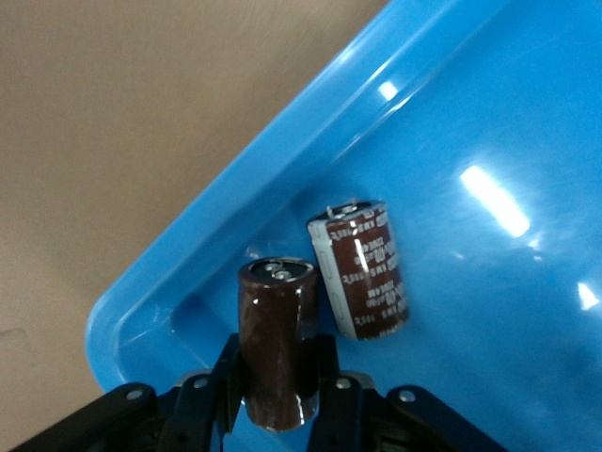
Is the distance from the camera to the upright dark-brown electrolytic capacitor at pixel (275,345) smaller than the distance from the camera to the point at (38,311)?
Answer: yep
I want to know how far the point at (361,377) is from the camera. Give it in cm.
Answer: around 13 centimetres
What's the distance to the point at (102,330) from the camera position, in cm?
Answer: around 15 centimetres
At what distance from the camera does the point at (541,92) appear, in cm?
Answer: around 13 centimetres
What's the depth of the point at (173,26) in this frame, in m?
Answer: around 0.14 metres
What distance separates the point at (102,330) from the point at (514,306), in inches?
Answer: around 7 inches
